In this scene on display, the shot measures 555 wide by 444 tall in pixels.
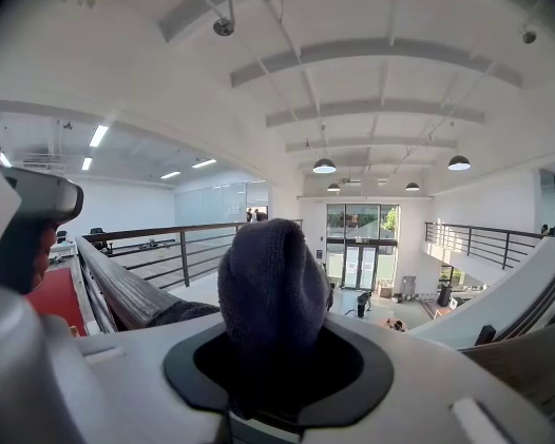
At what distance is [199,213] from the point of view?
474.0 centimetres

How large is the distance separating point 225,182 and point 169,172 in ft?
6.165

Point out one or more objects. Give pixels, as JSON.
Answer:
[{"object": "handrail", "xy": [125, 286]}, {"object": "cloth", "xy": [270, 286]}]

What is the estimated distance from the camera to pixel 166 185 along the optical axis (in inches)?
195.86

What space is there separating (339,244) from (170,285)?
5.309 meters

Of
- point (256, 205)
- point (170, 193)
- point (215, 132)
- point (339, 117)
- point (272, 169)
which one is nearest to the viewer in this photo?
point (215, 132)

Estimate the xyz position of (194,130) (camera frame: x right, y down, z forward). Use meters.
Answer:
(-0.930, -1.043, 1.571)

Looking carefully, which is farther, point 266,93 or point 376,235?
point 376,235

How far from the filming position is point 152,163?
4.032m

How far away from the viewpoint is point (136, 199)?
13.341ft

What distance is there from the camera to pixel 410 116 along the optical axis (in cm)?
208.6

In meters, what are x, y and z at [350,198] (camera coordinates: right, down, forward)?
(2.489, -0.816, 5.127)

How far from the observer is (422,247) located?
421.4 centimetres

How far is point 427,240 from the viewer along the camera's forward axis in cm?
400.0

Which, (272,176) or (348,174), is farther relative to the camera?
(348,174)

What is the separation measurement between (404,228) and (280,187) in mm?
4378

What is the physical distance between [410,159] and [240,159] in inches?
171.72

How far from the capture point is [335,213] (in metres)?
5.540
